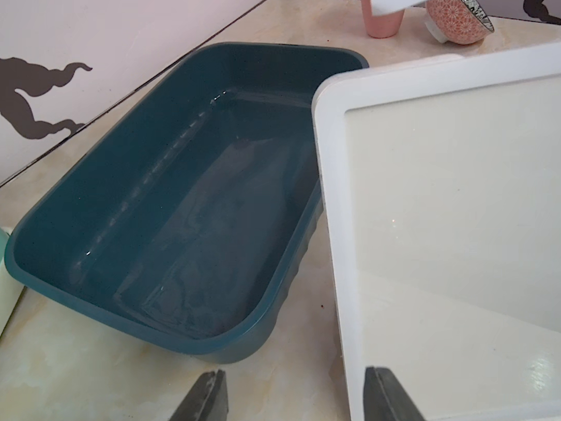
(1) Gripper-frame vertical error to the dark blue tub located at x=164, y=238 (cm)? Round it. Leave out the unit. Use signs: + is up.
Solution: -11
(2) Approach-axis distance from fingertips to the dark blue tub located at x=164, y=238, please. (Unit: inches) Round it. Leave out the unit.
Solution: 9
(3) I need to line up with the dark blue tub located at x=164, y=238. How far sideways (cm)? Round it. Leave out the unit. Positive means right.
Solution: -13
